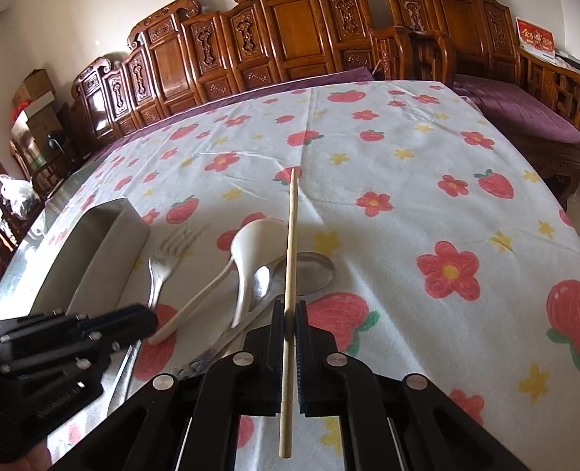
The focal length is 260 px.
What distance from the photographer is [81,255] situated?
11.03 inches

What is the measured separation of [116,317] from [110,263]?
0.436 ft

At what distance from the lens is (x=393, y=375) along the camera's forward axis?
0.438 feet

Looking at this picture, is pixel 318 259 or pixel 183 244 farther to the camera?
pixel 183 244

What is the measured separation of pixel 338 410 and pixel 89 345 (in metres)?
0.12

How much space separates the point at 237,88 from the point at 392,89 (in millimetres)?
936

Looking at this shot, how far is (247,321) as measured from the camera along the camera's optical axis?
0.18m

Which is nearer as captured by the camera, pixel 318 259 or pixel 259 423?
pixel 259 423

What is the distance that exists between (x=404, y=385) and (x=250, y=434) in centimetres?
11.9

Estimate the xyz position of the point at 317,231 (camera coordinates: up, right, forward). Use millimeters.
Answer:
(4, 24, 229)

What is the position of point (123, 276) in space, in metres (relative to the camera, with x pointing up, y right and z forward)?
(-0.044, -0.188, 0.242)

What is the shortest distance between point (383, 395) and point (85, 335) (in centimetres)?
14.8

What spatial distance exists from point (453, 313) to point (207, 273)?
0.21 metres

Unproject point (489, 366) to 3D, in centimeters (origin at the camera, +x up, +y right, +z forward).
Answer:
(-8.5, 13.2, 11.4)

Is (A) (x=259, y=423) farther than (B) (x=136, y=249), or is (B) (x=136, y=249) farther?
(B) (x=136, y=249)

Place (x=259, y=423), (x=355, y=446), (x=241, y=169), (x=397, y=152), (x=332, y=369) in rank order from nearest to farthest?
(x=355, y=446) < (x=332, y=369) < (x=259, y=423) < (x=397, y=152) < (x=241, y=169)

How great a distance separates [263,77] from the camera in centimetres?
107.5

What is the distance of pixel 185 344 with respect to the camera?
0.593ft

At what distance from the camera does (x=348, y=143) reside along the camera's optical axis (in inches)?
12.67

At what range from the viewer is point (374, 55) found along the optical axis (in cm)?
89.1

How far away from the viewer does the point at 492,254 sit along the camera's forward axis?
16.6 cm

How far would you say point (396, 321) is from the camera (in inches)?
6.20

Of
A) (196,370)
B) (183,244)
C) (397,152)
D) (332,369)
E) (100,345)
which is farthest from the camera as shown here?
(397,152)
